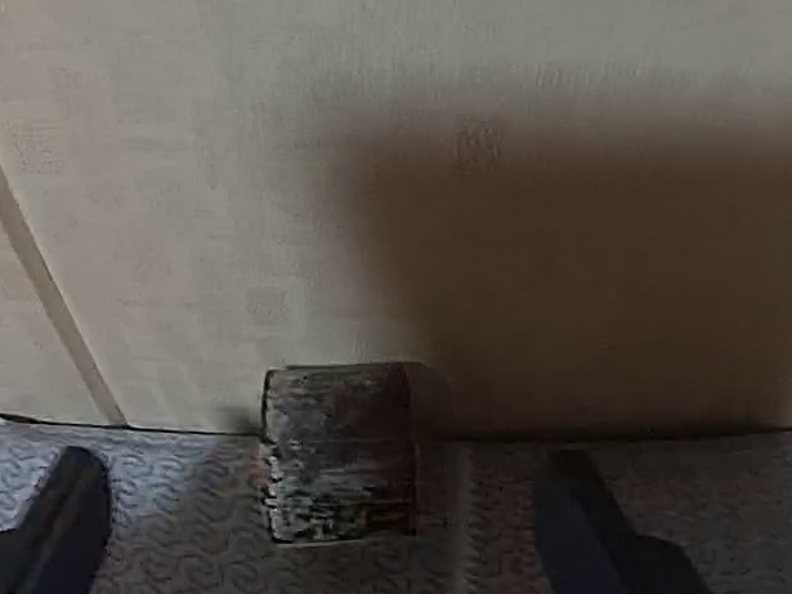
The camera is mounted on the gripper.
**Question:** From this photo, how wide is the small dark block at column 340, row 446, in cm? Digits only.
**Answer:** 2.6

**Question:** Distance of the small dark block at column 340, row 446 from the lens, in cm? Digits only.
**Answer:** 12.5

